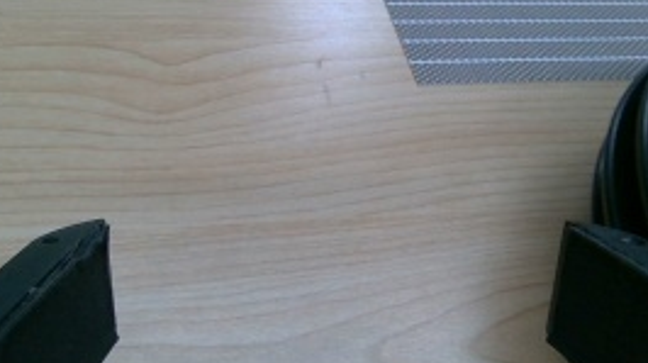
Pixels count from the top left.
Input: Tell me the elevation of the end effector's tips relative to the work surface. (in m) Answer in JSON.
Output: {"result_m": 0.040}
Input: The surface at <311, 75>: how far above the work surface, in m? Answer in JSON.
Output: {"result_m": 0.000}
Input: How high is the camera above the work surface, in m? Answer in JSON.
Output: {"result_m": 0.138}
